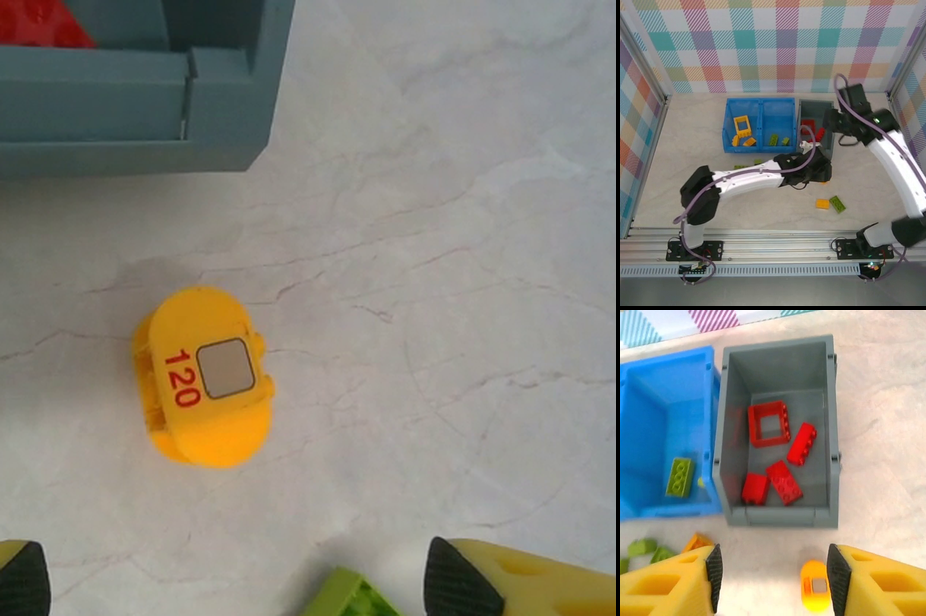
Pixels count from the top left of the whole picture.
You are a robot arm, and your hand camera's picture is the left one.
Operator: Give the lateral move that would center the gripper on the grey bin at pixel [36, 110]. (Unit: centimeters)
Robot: Roughly 5.7 cm to the left.
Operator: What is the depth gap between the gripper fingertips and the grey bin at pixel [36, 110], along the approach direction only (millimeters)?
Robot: Around 111 mm to go.
